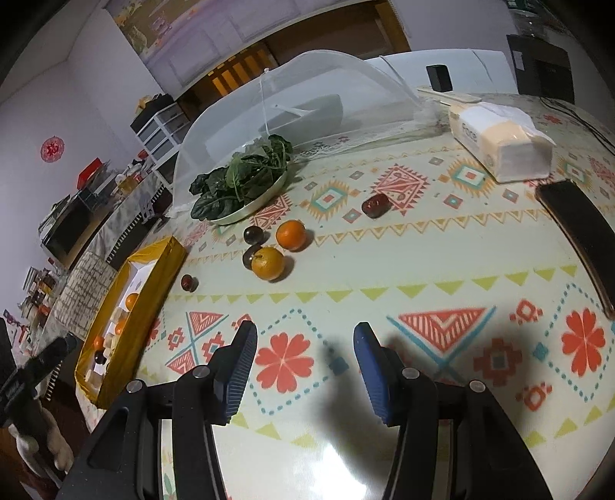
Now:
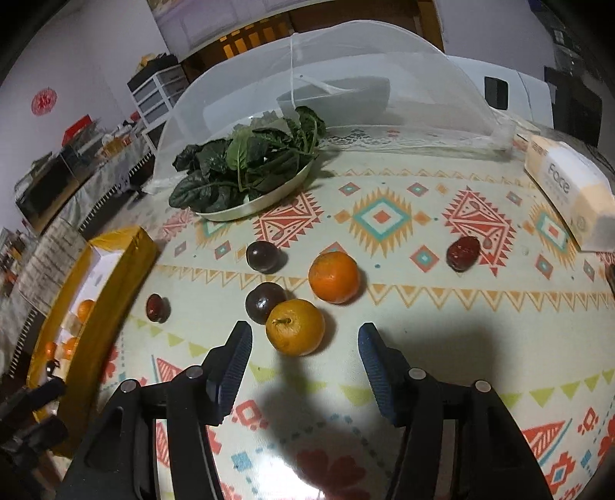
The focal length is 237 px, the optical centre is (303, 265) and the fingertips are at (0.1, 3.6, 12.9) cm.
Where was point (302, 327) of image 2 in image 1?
[269, 259]
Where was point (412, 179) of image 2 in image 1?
[354, 168]
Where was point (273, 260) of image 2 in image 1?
[260, 236]
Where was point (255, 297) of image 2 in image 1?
[248, 255]
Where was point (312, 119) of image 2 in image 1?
[280, 142]
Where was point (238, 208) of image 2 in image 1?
[238, 212]
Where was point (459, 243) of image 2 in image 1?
[369, 199]
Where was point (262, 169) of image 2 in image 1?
[249, 184]
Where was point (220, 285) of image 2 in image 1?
[230, 259]
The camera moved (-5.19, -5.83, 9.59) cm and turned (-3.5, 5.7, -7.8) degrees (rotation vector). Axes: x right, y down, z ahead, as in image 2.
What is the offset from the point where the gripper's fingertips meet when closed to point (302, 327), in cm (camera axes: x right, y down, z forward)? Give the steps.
Match in image 1: (269, 259)
Lens distortion: small
Corrected for the turn = (269, 259) rotated by (3.5, -5.7, 7.8) degrees = (247, 238)
Disparity in y = 238 - 327 = -89 px
Pixels from centre = 238 - 265 = -27 px
Depth = (focal length * move down - pixels from centre * move ahead) / disparity = (237 * (-5.83) - (-27) * 9.59) / (-89) = (-1381.71 - (-258.93)) / (-89) = -1122.78 / (-89) = 12.6 cm
Right of the camera = (x - centre x) * depth / focal length = (302 - 303) * 12.6 / 237 = -0.1 cm
Down from the camera = (y - centre y) * depth / focal length = (327 - 265) * 12.6 / 237 = 3.3 cm
Offset = (right, down, depth) - fingertips = (-0.1, 3.3, 12.6) - (0.1, 3.6, 12.9) = (-0.2, -0.3, -0.3) cm
Would the fingertips close on that exact spot? yes
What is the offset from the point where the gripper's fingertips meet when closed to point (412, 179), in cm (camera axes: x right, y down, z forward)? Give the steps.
Match in image 1: (354, 168)
Lens distortion: too large to triangulate
Depth by eye ≈ 21.6 cm
Right of the camera ≈ 11.3 cm
Down from the camera ≈ -9.0 cm
Offset = (right, down, depth) - fingertips = (11.3, -9.0, 21.6) - (0.1, 3.6, 12.9) = (11.2, -12.6, 8.7) cm
Would the fingertips close on that exact spot? no
